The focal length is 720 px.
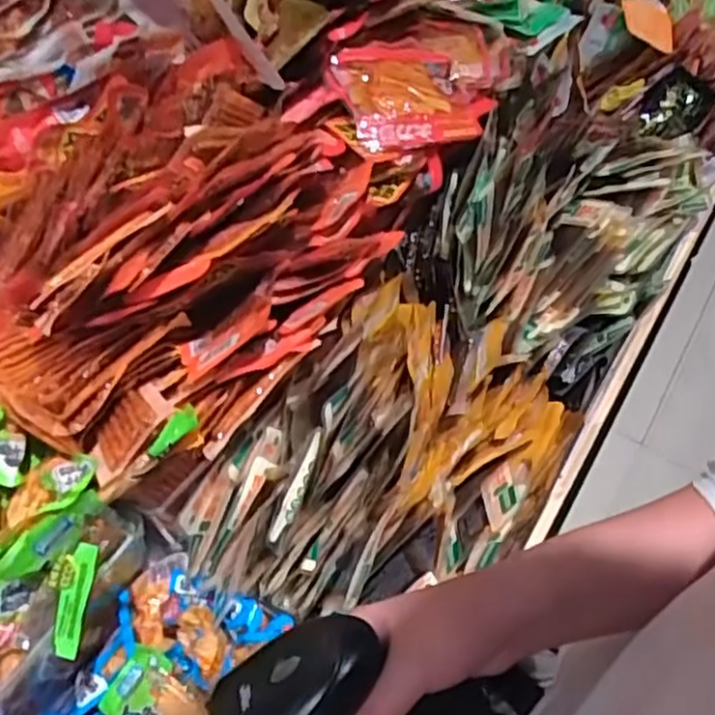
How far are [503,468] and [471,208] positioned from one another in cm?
25.1

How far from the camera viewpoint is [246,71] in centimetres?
62.4

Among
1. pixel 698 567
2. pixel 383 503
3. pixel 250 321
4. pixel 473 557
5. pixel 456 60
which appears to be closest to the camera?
pixel 698 567

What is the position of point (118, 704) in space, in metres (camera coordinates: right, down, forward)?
(-0.171, 0.251, 0.540)

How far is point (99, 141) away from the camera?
530mm

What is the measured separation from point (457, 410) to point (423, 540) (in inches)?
4.94

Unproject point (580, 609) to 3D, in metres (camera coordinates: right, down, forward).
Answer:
(0.126, 0.142, 0.393)

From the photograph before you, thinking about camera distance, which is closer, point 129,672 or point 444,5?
point 129,672

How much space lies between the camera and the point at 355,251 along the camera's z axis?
58.6 centimetres

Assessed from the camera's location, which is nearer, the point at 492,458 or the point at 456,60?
the point at 492,458

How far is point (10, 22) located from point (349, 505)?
471 mm

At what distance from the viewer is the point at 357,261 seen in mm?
589

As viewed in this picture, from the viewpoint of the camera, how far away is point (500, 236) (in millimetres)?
750

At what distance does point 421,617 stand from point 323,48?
1.733 feet

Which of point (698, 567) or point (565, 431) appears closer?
point (698, 567)

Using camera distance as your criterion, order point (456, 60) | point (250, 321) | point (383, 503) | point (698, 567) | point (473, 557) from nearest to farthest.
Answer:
point (698, 567), point (250, 321), point (473, 557), point (383, 503), point (456, 60)

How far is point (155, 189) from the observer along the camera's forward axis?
0.535m

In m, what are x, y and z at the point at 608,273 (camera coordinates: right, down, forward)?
(0.246, -0.082, 0.685)

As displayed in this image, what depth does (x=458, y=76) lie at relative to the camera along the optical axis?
0.693m

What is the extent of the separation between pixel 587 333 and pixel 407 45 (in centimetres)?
33.1

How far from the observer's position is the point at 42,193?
1.727 ft

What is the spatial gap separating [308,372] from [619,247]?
0.327 metres

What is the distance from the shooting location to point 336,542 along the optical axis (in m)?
0.611
